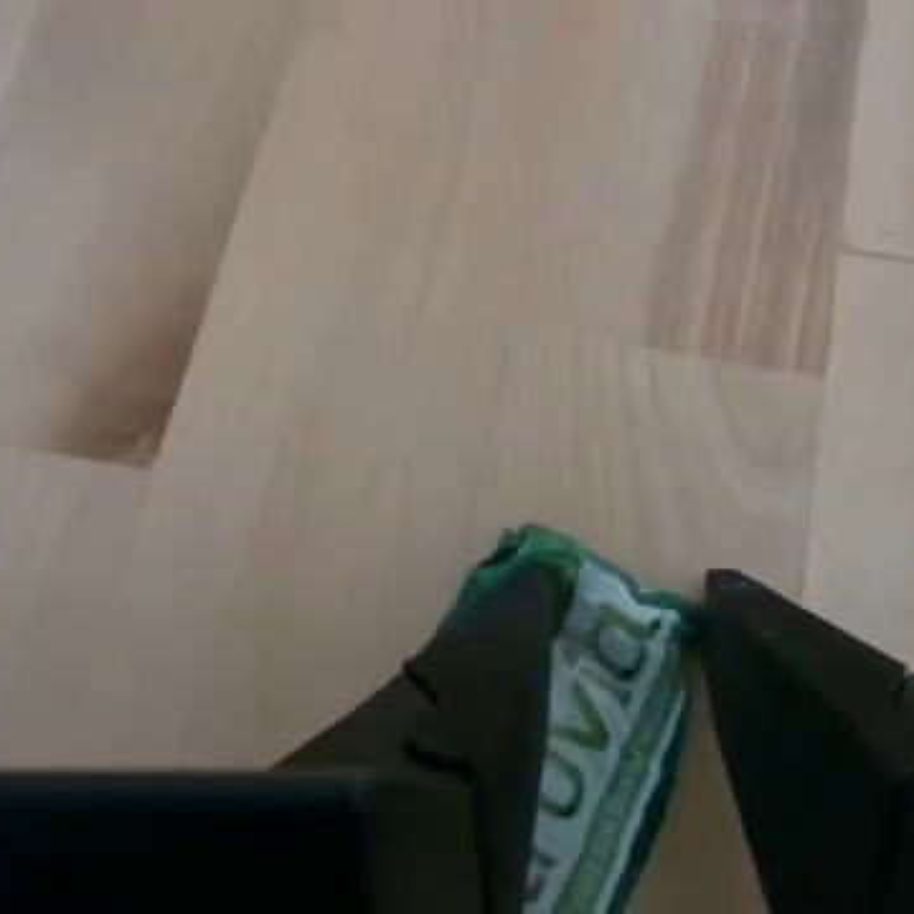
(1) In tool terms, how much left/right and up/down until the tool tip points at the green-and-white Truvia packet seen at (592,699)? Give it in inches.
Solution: left by 0.2; down by 0.1
